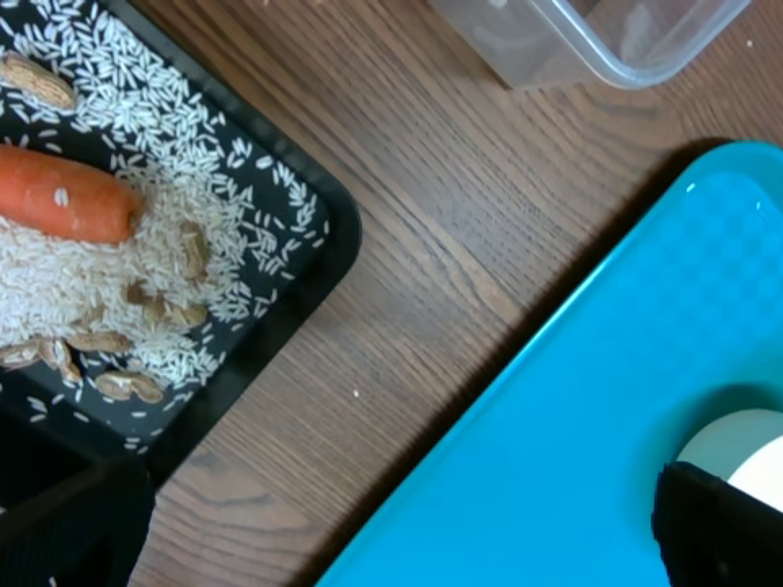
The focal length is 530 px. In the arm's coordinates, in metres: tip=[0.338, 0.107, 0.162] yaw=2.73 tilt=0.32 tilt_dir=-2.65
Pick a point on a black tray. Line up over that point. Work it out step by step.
Black tray: pixel (289, 310)
Going straight down, the gripper lands at: (334, 293)
Gap right in the image ≈ -0.021 m
Gap up in the image ≈ -0.005 m
Image right, in the arm's axes = (cos(yaw), sin(yaw)) = (cos(2.73), sin(2.73)) = (-0.916, 0.400)
Image up, in the arm's axes = (-sin(yaw), cos(yaw)) = (-0.400, -0.916)
Move = gap right × image right + gap up × image up = -0.021 × (-0.916, 0.400) + (-0.005) × (-0.400, -0.916) = (0.021, -0.004) m
New position = tip + move = (0.338, 0.107) + (0.021, -0.004) = (0.359, 0.103) m
Length of the move = √(0.021² + (-0.004)²) = 0.021 m
Already lined up (within 0.02 m)? 0.021 ≥ 0.02, so no
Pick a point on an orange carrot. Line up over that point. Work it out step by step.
Orange carrot: pixel (13, 172)
Going straight down, the gripper lands at: (334, 293)
Gap right in the image ≈ -0.121 m
Gap up in the image ≈ 0.056 m
Image right, in the arm's axes = (cos(yaw), sin(yaw)) = (cos(2.73), sin(2.73)) = (-0.916, 0.400)
Image up, in the arm's axes = (-sin(yaw), cos(yaw)) = (-0.400, -0.916)
Move = gap right × image right + gap up × image up = -0.121 × (-0.916, 0.400) + 0.056 × (-0.400, -0.916) = (0.088, -0.100) m
New position = tip + move = (0.338, 0.107) + (0.088, -0.100) = (0.426, 0.007) m
Length of the move = √(0.088² + (-0.100)²) = 0.133 m
Already lined up (within 0.02 m)? 0.133 ≥ 0.02, so no
